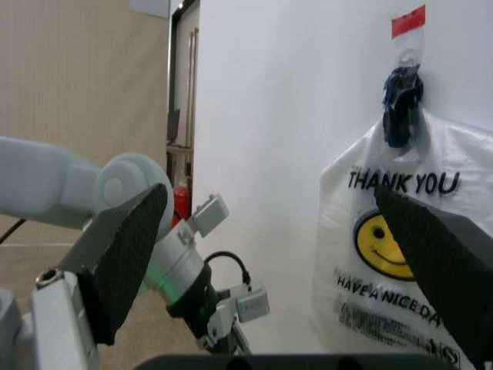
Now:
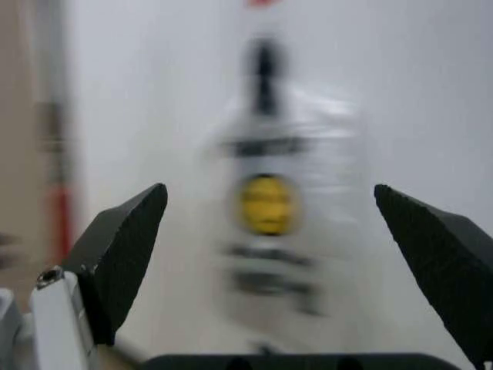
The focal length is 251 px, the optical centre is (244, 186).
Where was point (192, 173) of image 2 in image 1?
[310, 196]
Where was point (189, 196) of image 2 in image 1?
[304, 217]
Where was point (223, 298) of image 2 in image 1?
[331, 330]
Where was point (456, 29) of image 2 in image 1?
out of view
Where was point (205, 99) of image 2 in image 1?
[331, 125]
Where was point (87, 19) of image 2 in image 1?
[222, 46]
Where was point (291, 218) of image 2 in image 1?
hidden
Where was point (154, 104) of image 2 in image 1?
[276, 124]
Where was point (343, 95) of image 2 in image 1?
out of view
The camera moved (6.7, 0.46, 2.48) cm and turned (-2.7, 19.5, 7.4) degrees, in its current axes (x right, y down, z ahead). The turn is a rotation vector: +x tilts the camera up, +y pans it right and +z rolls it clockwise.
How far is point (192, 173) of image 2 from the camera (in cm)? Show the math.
Match in image 1: (310, 196)
Lens distortion: small
Corrected for the turn = (310, 196) rotated by (2.7, -19.5, -7.4) degrees = (223, 181)
Parallax in x = 223 - 192 = 31 px
Pixels from centre = 223 - 244 = -21 px
Depth = (focal length * move right - pixels from centre * move ahead) / parallax = (251 * 6.7 - (-21) * 2.48) / 31 = (1681.7 - (-52.08)) / 31 = 1733.78 / 31 = 55.9 cm
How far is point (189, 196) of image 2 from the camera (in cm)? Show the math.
Match in image 1: (304, 217)
Lens distortion: small, but non-square pixels can throw off triangulation
Depth by eye ~ 57.2 cm
